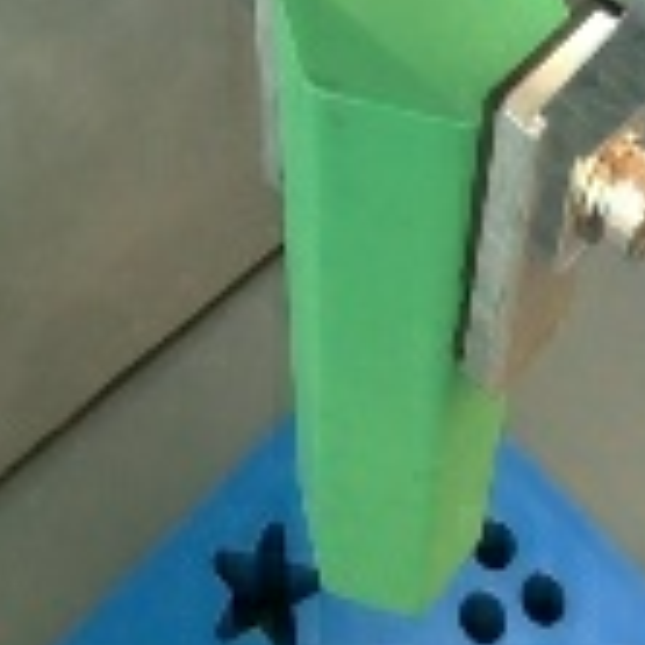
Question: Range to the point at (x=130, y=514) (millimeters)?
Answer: 437mm, roughly.

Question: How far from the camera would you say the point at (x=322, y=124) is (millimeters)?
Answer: Close to 122mm.

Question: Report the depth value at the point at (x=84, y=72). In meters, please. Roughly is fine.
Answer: It's about 0.46m away.

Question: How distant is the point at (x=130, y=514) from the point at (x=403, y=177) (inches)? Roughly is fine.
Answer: 13in

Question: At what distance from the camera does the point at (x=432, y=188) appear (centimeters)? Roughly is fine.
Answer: Estimated at 12cm.

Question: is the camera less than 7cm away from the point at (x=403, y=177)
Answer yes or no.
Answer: No.

